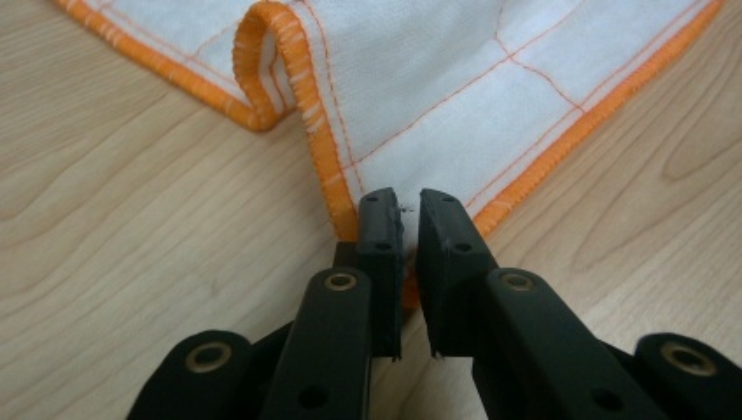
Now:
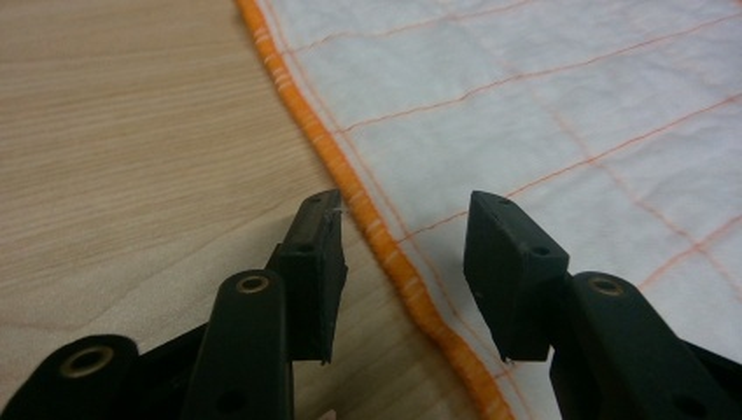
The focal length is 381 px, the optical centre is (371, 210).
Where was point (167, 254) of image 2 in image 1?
[75, 152]
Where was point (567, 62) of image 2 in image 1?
out of view
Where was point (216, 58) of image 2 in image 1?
out of view
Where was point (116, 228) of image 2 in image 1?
[27, 142]
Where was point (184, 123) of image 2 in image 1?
[69, 48]
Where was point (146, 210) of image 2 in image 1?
[50, 124]
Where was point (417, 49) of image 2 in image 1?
out of view
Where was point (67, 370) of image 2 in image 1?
on the gripper
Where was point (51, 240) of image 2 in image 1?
out of view
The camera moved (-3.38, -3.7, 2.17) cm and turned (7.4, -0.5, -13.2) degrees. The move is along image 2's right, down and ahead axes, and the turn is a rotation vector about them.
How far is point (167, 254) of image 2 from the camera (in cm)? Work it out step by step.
Same point in image 1: (75, 152)
Lens distortion: small
Corrected for the turn = (75, 152) rotated by (-7.4, 0.5, 13.2) degrees = (102, 138)
Shift in y = 138 − 254 = -116 px
Pixels from centre = 138 − 210 = -72 px
Depth = (focal length × move down − pixels from centre × move ahead) / shift = (381 × (-3.7) − (-72) × 2.17) / (-116) = (-1409.7 − (-156.24)) / (-116) = -1253.46 / (-116) = 10.8 cm
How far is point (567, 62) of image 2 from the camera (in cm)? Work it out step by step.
Same point in image 1: out of view, so can't triangulate
Depth ≈ 17.7 cm
